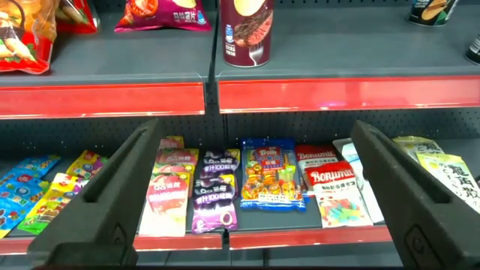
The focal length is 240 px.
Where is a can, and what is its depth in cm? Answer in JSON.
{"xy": [245, 14], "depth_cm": 27.4}
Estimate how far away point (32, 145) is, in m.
0.741
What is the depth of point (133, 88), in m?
0.291
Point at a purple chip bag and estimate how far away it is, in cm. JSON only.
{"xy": [214, 192], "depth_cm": 63.7}
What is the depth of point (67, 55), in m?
0.352
